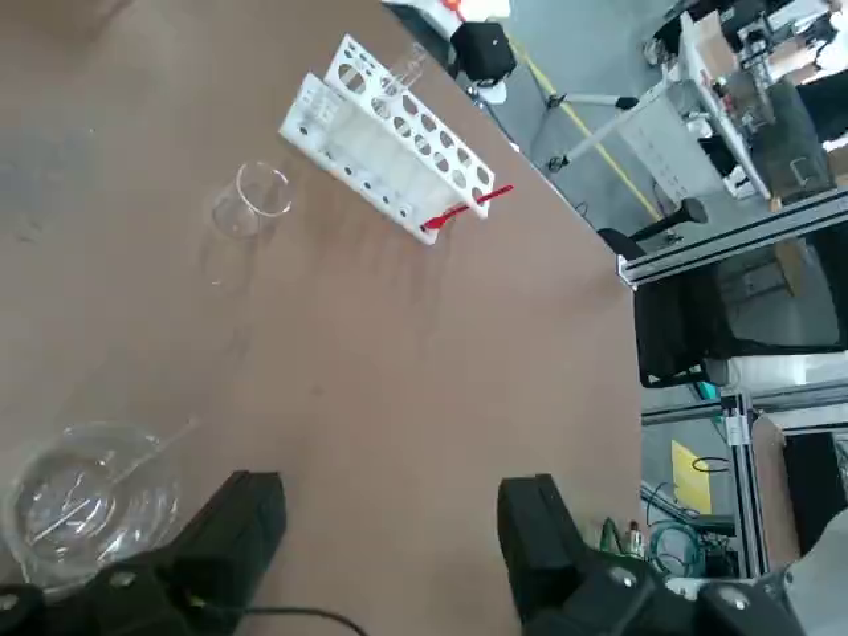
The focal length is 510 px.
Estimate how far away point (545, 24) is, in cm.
304.3
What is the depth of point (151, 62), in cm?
44.7
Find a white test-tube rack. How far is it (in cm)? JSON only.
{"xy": [380, 145], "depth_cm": 52.7}
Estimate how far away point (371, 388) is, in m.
0.519
